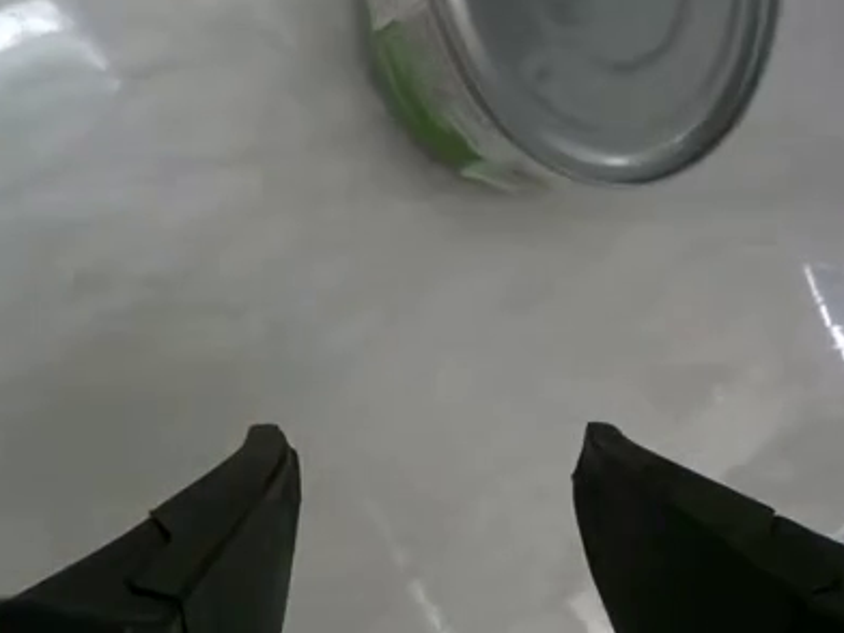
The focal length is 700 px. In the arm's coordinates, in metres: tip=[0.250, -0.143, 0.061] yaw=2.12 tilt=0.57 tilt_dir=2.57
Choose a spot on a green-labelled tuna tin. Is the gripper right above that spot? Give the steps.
Green-labelled tuna tin: pixel (567, 57)
Spot straight below the gripper: (297, 406)
Offset right in the image ≈ 0.042 m
Offset up in the image ≈ 0.071 m
Image right, in the arm's axes = (cos(yaw), sin(yaw)) = (cos(2.12), sin(2.12)) = (-0.522, 0.853)
Image up, in the arm's axes = (-sin(yaw), cos(yaw)) = (-0.853, -0.522)
Move = offset right * image right + offset up * image up = 0.042 * (-0.522, 0.853) + 0.071 * (-0.853, -0.522) = (-0.082, -0.001) m
Goal = tip + move = (0.250, -0.143) + (-0.082, -0.001) = (0.168, -0.144) m
Distance to move = sqrt((-0.082)^2 + (-0.001)^2) = 0.082 m
Lined up (within 0.02 m)? 0.082 >= 0.02, so no
